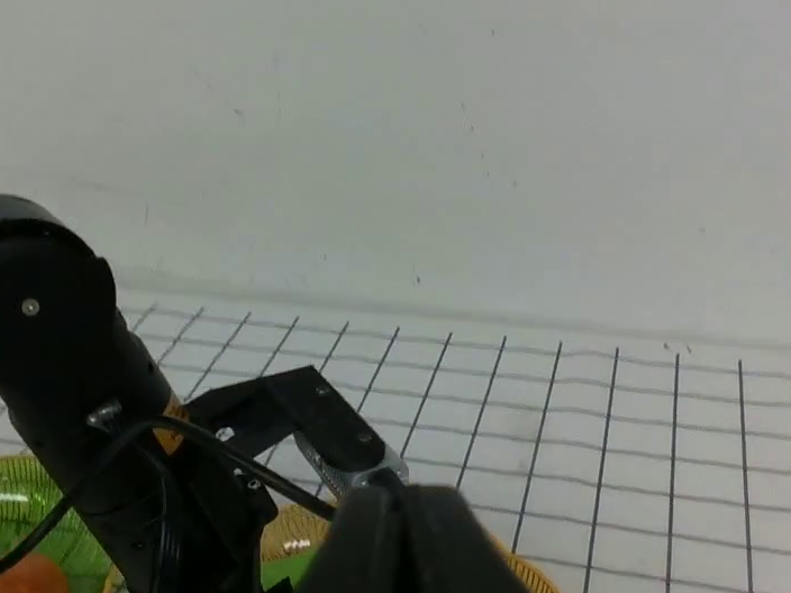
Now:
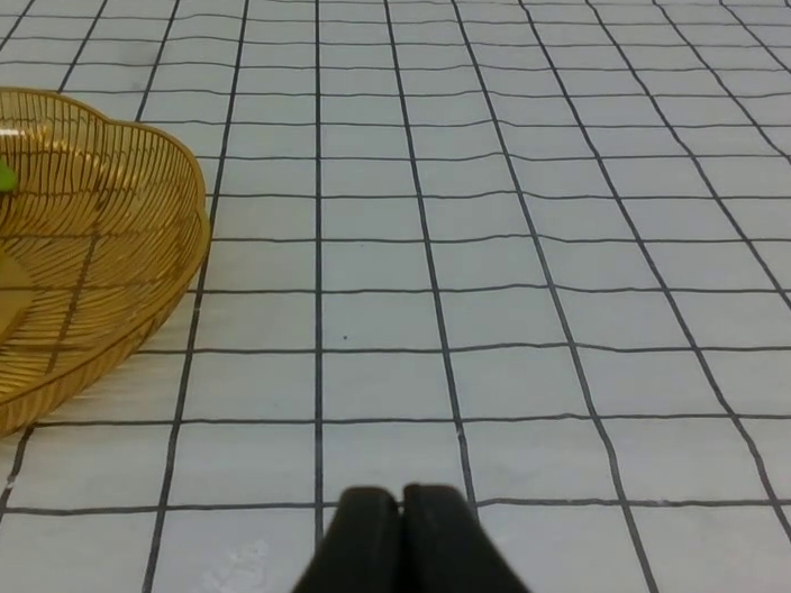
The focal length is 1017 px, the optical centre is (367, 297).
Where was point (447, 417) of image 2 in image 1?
out of view
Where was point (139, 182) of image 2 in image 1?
out of view
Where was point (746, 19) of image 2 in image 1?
out of view
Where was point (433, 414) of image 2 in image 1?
out of view
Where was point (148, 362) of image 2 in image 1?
out of view
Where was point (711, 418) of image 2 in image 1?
out of view
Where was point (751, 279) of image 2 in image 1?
out of view
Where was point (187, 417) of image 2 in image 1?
out of view
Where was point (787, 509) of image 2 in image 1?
out of view
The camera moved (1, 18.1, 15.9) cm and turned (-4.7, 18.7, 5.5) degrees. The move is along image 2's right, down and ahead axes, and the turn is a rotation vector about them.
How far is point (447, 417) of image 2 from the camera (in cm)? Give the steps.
Match in image 1: out of view, so can't triangulate
Estimated depth ≈ 34.9 cm
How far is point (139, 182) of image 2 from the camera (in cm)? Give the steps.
Match in image 1: out of view, so can't triangulate
Estimated depth ≈ 43.4 cm
